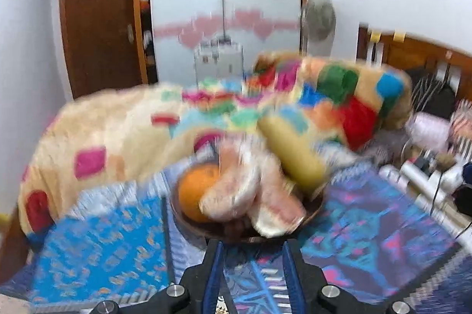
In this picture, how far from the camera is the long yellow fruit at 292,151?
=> About 25.0 centimeters.
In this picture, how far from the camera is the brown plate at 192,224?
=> About 24.3 centimeters.
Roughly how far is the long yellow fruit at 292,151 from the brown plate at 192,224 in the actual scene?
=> About 13.3 centimeters.
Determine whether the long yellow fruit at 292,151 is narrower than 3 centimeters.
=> No.
